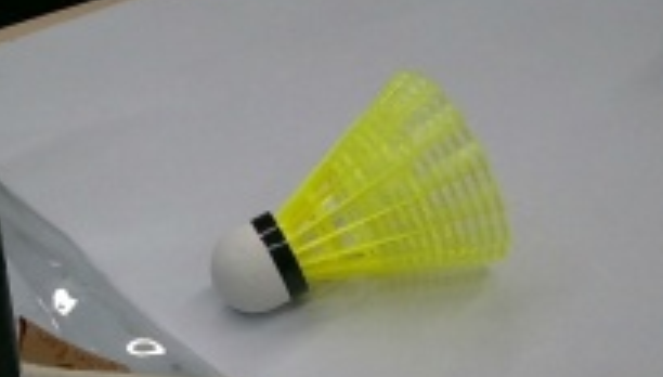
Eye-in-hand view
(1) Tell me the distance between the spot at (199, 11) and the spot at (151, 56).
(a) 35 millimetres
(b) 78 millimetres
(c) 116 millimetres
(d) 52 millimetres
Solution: (b) 78 millimetres
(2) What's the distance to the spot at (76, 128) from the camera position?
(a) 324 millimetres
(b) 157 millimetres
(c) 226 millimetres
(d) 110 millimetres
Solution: (a) 324 millimetres
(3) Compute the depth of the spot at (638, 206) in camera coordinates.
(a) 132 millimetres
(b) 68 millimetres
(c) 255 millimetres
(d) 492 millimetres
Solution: (c) 255 millimetres
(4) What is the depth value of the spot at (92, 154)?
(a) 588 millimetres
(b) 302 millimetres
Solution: (b) 302 millimetres
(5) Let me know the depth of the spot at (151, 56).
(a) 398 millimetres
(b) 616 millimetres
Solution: (a) 398 millimetres
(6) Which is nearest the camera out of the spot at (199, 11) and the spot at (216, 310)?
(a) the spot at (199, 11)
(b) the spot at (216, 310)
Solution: (b) the spot at (216, 310)
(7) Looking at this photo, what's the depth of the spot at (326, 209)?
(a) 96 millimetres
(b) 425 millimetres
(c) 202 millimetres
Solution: (c) 202 millimetres
